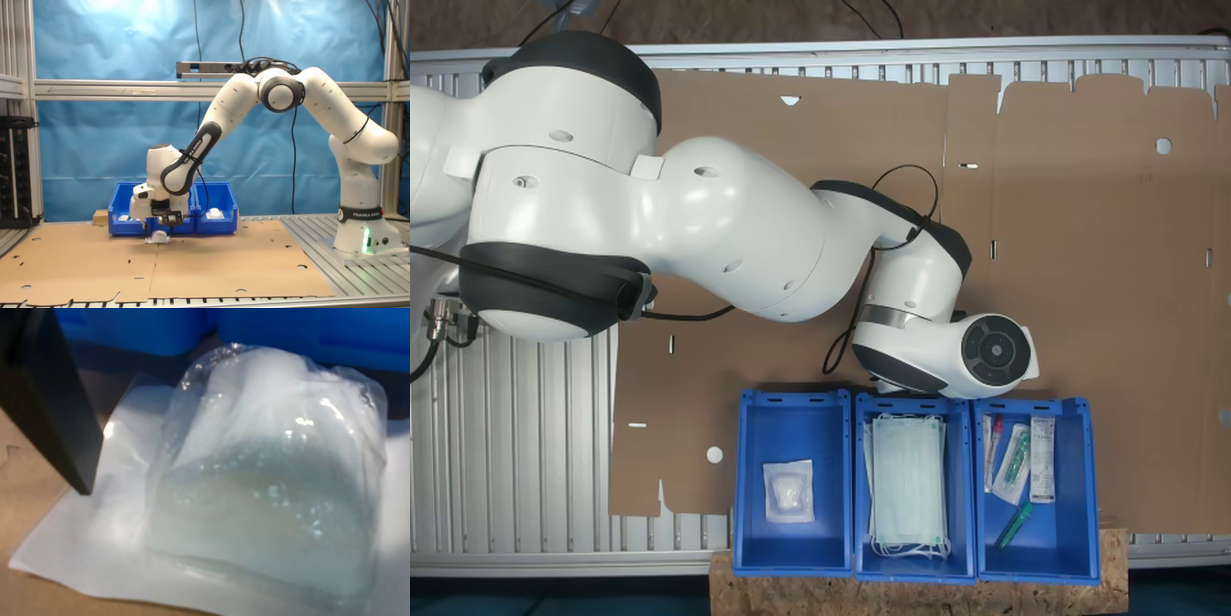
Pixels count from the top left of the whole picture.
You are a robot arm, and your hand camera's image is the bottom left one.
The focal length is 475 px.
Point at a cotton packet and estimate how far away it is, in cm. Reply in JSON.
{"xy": [262, 486], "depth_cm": 9.1}
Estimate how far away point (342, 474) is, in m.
0.094
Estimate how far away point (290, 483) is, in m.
0.091
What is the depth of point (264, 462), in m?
0.092
